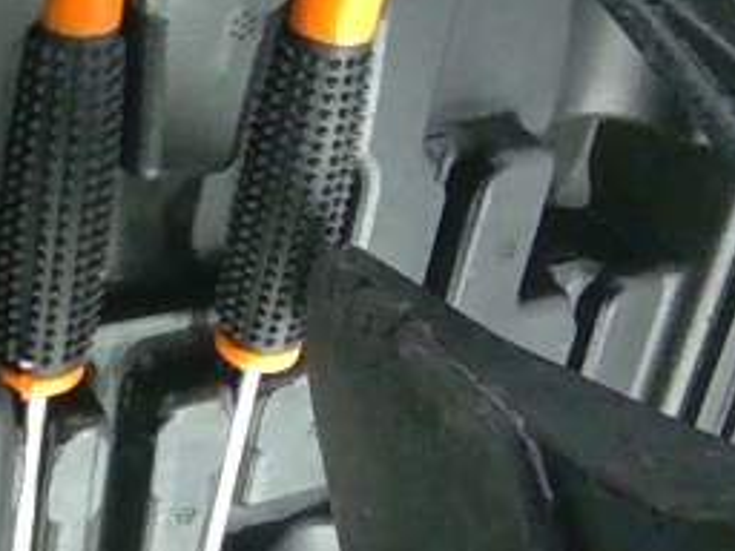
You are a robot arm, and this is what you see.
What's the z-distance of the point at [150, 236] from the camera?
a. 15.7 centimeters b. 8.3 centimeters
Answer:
a. 15.7 centimeters
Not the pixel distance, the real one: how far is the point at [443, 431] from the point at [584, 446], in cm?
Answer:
1.3 centimeters.
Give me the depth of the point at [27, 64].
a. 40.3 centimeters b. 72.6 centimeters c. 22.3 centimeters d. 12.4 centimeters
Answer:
d. 12.4 centimeters
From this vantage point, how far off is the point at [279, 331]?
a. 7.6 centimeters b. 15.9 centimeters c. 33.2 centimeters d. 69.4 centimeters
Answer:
b. 15.9 centimeters
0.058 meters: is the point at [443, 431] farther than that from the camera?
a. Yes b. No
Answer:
a. Yes
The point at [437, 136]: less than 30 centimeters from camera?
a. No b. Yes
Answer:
b. Yes
